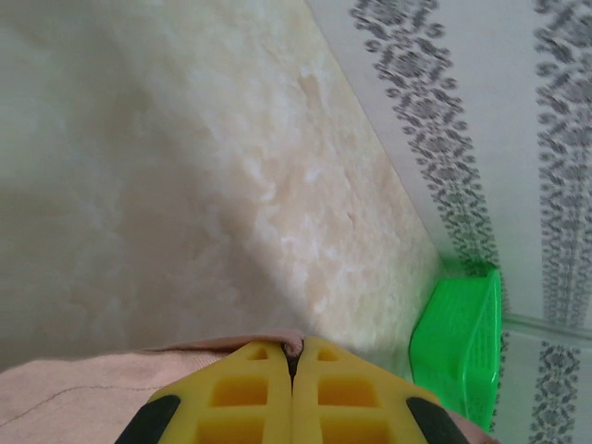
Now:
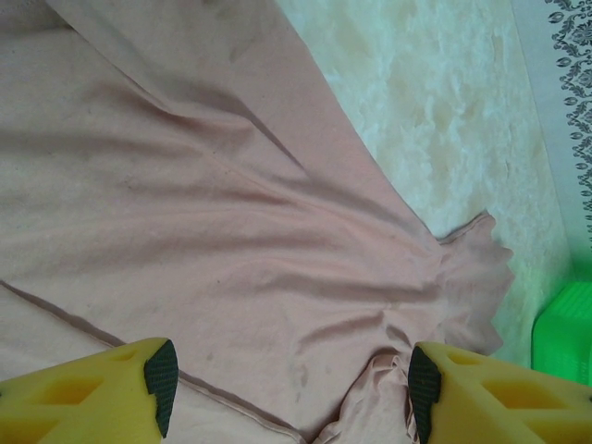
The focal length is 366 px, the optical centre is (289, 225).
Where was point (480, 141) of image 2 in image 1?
[308, 214]
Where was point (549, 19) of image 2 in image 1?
[366, 48]
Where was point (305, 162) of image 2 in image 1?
out of view
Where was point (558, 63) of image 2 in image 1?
[387, 94]
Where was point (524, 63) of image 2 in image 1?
[352, 92]
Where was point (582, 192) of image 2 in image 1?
[438, 207]
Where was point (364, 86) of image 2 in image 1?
[70, 263]
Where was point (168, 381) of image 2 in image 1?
on the gripper
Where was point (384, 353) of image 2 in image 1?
out of view
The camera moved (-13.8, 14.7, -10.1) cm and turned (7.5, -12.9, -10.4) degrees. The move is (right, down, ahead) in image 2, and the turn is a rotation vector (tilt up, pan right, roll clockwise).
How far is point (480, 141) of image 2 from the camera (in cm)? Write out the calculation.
Match in image 1: (308, 214)
Lens distortion: small
Corrected for the turn = (308, 214) rotated by (-7.5, 12.9, 10.4) degrees = (390, 274)
Disparity in y = 274 − 141 = 133 px
Pixels from centre = 274 − 225 = 49 px
Depth = (focal length × move down − pixels from centre × move ahead) ÷ disparity = (366 × 14.7 − 49 × (-10.1)) ÷ 133 = (5380.2 − (-494.9)) ÷ 133 = 5875.1 ÷ 133 = 44.2 cm
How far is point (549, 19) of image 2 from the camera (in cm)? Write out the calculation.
Match in image 1: (366, 48)
Lens distortion: small
Corrected for the turn = (366, 48) rotated by (-7.5, 12.9, 10.4) degrees = (479, 116)
Disparity in y = 116 − 19 = 97 px
Pixels from centre = 116 − 225 = -109 px
Depth = (focal length × move down − pixels from centre × move ahead) ÷ disparity = (366 × 14.7 − (-109) × (-10.1)) ÷ 97 = (5380.2 − 1100.9) ÷ 97 = 4279.3 ÷ 97 = 44.1 cm
